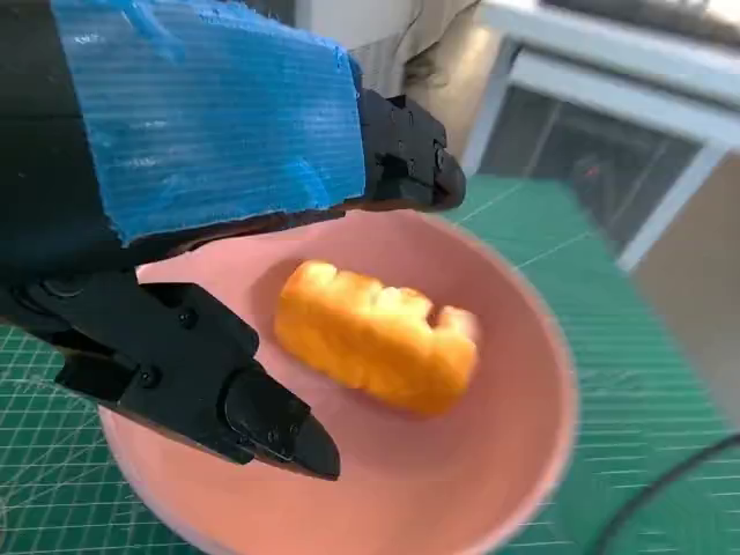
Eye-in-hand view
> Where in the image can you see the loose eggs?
I can't find the loose eggs in this picture.
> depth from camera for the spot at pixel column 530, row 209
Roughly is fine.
46 cm
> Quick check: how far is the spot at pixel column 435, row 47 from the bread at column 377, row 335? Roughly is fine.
278 cm
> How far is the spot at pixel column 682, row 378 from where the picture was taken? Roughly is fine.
33 cm
